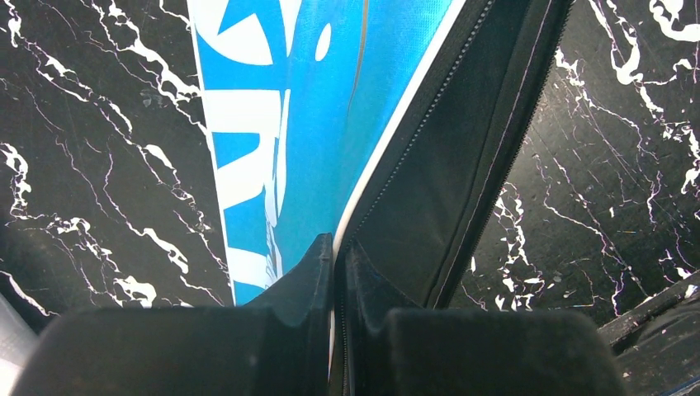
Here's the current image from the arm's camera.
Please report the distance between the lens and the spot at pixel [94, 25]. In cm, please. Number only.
26.8

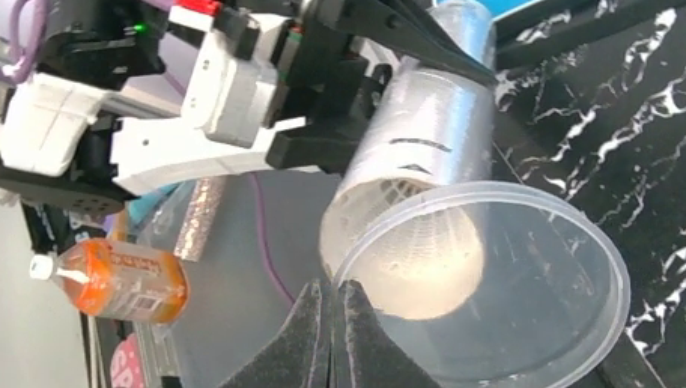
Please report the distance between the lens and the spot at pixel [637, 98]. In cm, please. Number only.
51.8

